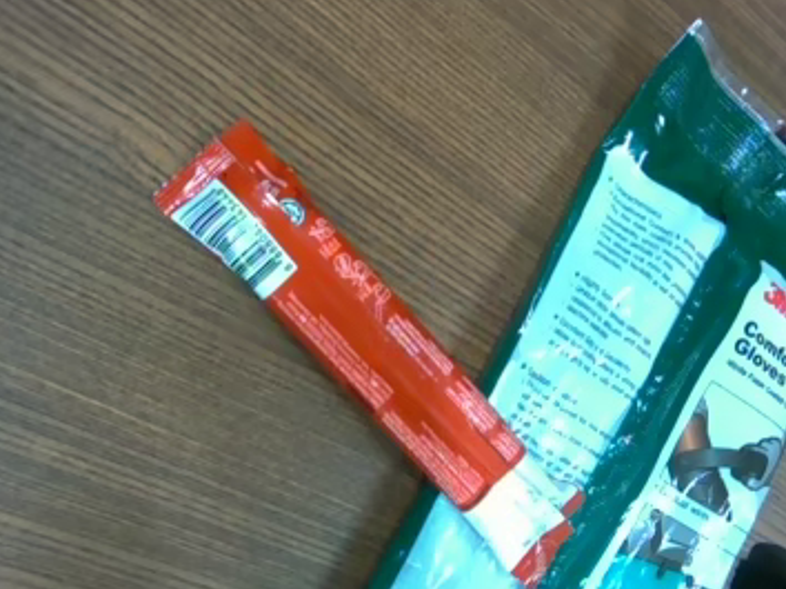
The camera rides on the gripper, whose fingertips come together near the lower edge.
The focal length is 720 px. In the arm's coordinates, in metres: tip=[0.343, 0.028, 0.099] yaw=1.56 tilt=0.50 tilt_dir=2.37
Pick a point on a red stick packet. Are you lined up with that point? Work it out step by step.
Red stick packet: at (234, 198)
Going straight down, the gripper lands at: (218, 415)
Gap right in the image ≈ 0.004 m
Gap up in the image ≈ 0.059 m
Image right, in the arm's axes = (cos(yaw), sin(yaw)) = (cos(1.56), sin(1.56)) = (0.011, 1.000)
Image up, in the arm's axes = (-sin(yaw), cos(yaw)) = (-1.000, 0.011)
Move = gap right × image right + gap up × image up = 0.004 × (0.011, 1.000) + 0.059 × (-1.000, 0.011) = (-0.059, 0.005) m
New position = tip + move = (0.343, 0.028) + (-0.059, 0.005) = (0.284, 0.033) m
Distance to move = √((-0.059)² + 0.005²) = 0.059 m
Lined up (within 0.02 m)? 0.059 ≥ 0.02, so no
